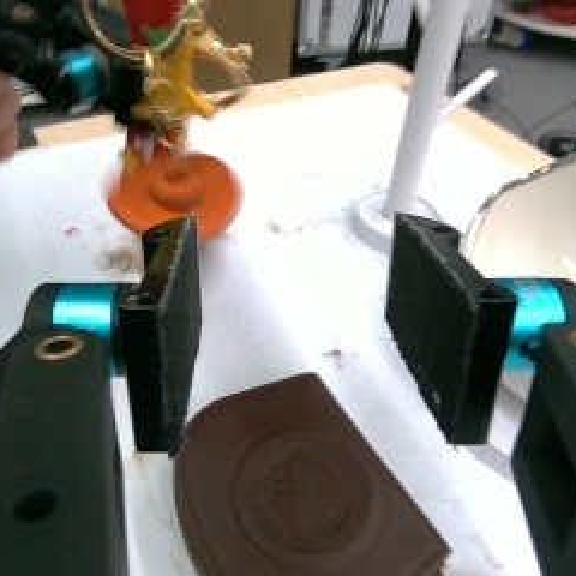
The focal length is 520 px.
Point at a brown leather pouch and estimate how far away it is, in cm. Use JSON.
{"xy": [294, 507], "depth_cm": 20.5}
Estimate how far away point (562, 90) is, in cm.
216.6
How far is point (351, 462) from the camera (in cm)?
21.9
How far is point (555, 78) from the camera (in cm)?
225.7
